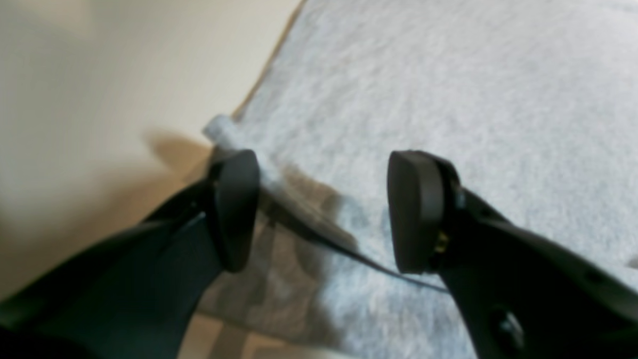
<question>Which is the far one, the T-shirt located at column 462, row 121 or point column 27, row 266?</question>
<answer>The T-shirt located at column 462, row 121, by depth.</answer>
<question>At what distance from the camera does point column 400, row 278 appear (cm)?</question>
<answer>It's roughly 13.8 centimetres from the lens.</answer>
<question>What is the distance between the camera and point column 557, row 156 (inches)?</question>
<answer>7.0 inches.</answer>
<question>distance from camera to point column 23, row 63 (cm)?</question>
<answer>Roughly 18.4 centimetres from the viewpoint.</answer>
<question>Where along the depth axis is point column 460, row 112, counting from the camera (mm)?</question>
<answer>187 millimetres, roughly.</answer>
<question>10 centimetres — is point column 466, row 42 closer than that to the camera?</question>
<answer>no</answer>
